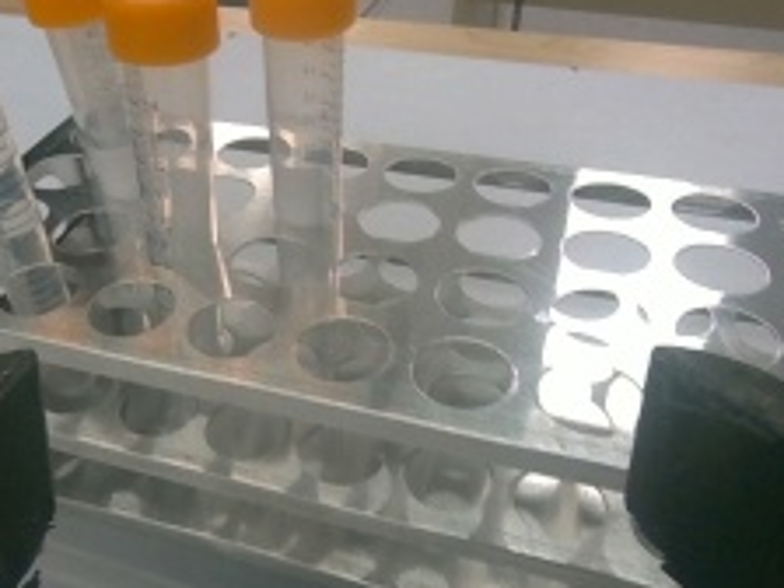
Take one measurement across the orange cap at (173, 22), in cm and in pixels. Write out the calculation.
Real size ≈ 2.0 cm
Endpoints: (106, 22), (218, 22)
Size in the image = 218 - 106 = 112 px
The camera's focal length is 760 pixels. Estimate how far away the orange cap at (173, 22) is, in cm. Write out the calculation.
Depth = focal length × real size / size in the image = 760 × 2.0 / 112 = 13.6 cm
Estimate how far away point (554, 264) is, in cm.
16.5
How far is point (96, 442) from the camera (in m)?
0.177
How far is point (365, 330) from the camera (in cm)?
15.3
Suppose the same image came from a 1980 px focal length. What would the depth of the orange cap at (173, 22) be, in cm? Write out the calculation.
Depth = focal length × real size / size in the image = 1980 × 2.0 / 112 = 35.4 cm
